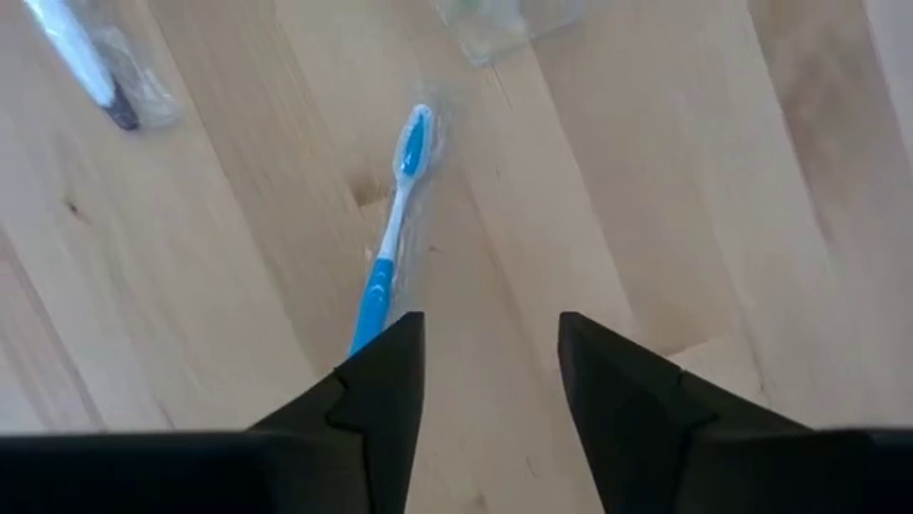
(1) Ignoring left-right and up-down, how far ahead of the fingers along the approach axis is the blue toothbrush, in meters?
Solution: 0.09 metres.
(2) Test item: indicate whether the handle is located left or right of the gripper.
Solution: Left.
(3) What left/right and up/down correction puts the blue toothbrush dead ahead of the jaws, in meters?
Solution: Left 0.03 metres / up 0.03 metres.
(4) In the direction the fingers point, how far is the handle ahead of the jaws, in meters?
Solution: 0.08 metres.
